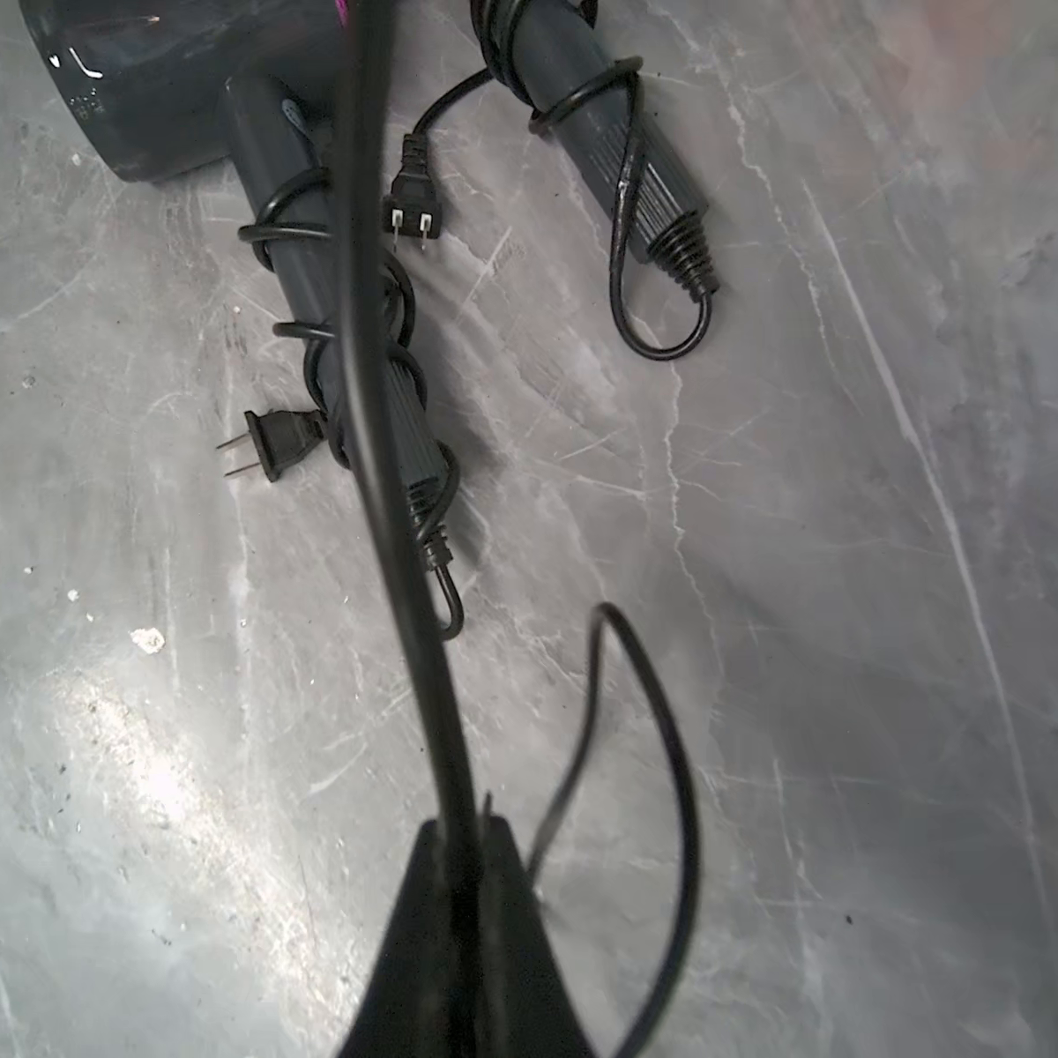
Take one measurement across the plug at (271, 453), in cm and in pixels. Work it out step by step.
Real size ≈ 2.7 cm
Opposite edges: (271, 411), (271, 481)
Size in the image = 481 − 411 = 70 px
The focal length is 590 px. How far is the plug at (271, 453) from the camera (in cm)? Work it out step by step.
Distance from the camera = focal length × real size / size in the image = 590 × 2.7 / 70 = 22.8 cm
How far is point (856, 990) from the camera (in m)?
0.216
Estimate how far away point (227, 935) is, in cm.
22.0
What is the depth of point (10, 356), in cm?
26.3
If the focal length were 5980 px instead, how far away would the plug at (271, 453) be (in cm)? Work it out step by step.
Distance from the camera = focal length × real size / size in the image = 5980 × 2.7 / 70 = 230.7 cm
